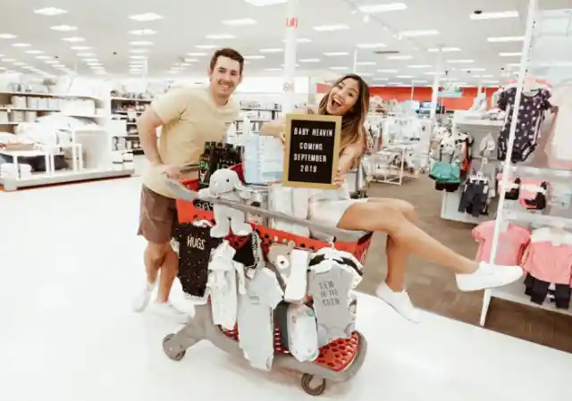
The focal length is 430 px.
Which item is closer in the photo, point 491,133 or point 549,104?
point 549,104

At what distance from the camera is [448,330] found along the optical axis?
9.42 feet

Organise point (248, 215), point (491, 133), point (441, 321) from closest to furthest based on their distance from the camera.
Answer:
point (248, 215) → point (441, 321) → point (491, 133)

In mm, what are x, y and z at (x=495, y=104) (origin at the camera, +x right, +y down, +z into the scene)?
(2991, -1365, 6129)

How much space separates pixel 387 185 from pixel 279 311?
7958 millimetres

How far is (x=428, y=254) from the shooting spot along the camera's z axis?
186 centimetres

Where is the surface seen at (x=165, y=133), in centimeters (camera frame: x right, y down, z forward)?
(-69, -38, 245)

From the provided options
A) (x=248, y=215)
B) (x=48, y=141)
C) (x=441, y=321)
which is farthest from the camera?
(x=48, y=141)

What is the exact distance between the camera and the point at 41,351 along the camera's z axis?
2.37 metres

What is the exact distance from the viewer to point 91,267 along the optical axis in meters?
3.66

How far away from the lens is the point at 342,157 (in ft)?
6.68

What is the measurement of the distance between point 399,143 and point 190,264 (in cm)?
923

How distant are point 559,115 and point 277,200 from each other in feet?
7.80

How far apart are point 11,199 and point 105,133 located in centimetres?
285

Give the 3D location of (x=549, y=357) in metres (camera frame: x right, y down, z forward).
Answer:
(1.59, 0.95, 2.60)

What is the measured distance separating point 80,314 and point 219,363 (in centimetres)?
110

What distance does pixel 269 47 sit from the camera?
14570mm

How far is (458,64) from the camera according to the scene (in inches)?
697

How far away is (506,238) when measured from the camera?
308 centimetres

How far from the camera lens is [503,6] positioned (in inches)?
332

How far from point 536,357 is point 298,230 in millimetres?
1810

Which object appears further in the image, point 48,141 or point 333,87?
point 48,141

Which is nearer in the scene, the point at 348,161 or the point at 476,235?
the point at 348,161
